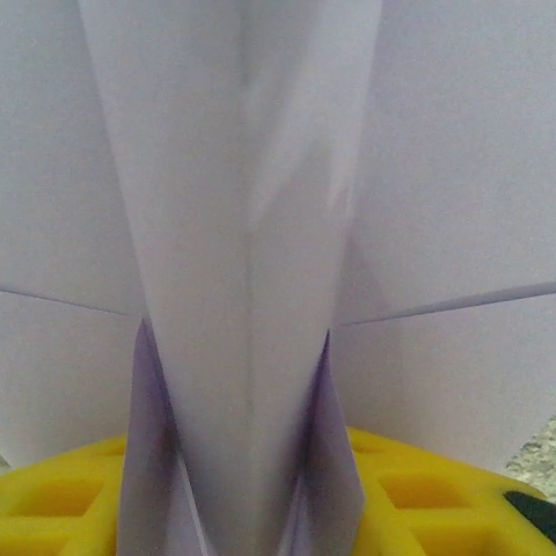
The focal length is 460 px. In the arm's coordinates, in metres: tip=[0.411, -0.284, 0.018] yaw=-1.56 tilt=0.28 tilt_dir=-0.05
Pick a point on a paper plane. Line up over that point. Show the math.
Paper plane: pixel (240, 232)
Where the gripper would land: (240, 449)
Offset right in the picture ≈ 0.000 m
Offset up in the picture ≈ 0.045 m
Picture right, in the arm's axes = (cos(yaw), sin(yaw)) = (cos(-1.56), sin(-1.56)) = (0.011, -1.000)
Picture up, in the arm's axes = (-sin(yaw), cos(yaw)) = (1.000, 0.011)
Move = offset right × picture right + offset up × picture up = 0.000 × (0.011, -1.000) + 0.045 × (1.000, 0.011) = (0.045, 0.000) m
Target = tip + move = (0.411, -0.284) + (0.045, 0.000) = (0.456, -0.284) m
Length of the move = √(0.045² + 0.000²) = 0.045 m
Already lined up (within 0.02 m)? 0.045 ≥ 0.02, so no
